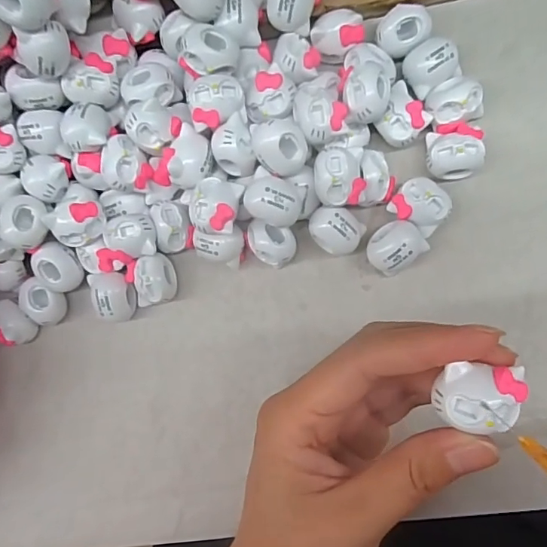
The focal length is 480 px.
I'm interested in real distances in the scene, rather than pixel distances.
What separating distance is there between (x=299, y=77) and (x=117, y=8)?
89 millimetres

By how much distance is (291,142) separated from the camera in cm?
21.6

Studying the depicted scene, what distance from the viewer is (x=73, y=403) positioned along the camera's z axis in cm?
25.9

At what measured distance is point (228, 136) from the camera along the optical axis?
21.5 cm

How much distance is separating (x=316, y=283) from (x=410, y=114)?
89mm

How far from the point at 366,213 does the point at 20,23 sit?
166 millimetres

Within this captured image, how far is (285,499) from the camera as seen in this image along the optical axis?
151 mm

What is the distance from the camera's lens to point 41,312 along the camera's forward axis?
24.9 centimetres

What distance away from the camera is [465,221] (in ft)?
0.775

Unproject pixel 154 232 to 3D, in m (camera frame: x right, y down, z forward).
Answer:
(-0.057, -0.019, 0.236)

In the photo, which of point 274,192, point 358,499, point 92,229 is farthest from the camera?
point 92,229

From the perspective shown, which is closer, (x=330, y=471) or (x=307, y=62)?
(x=330, y=471)

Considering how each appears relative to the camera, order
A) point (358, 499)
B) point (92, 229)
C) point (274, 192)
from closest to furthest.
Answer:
point (358, 499), point (274, 192), point (92, 229)

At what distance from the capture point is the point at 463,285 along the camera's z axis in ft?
0.762

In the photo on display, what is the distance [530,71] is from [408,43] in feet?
0.201

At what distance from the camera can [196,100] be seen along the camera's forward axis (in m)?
0.220

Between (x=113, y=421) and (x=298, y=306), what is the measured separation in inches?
4.61

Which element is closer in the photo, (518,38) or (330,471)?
(330,471)

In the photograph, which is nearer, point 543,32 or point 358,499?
point 358,499

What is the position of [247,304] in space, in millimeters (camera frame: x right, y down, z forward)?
(-13, 17, 247)

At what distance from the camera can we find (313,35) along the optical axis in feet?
0.773

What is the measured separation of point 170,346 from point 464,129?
0.588 feet

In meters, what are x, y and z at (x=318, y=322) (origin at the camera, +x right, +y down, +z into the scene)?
(0.023, 0.026, 0.241)
